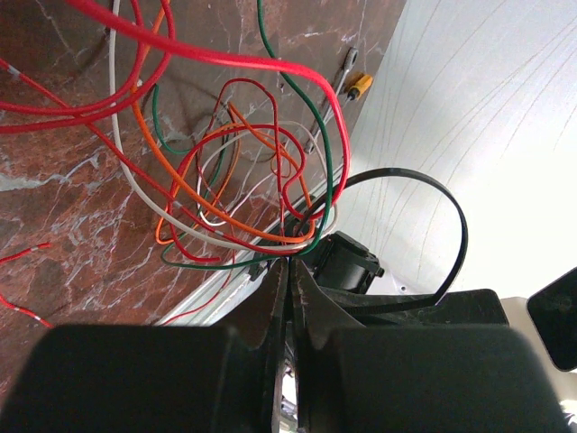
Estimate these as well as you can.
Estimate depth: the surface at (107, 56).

13.5 centimeters.

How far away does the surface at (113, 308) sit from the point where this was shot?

22.4 centimeters.

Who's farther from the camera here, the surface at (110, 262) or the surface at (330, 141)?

The surface at (330, 141).

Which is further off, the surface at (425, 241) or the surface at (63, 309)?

The surface at (425, 241).

